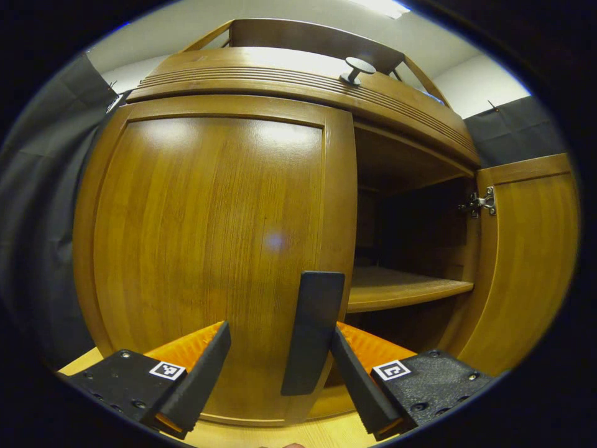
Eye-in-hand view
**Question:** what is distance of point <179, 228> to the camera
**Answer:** around 13.7 cm

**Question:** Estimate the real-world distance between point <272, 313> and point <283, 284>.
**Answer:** around 3.0 cm

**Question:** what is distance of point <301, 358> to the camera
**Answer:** around 12.2 cm

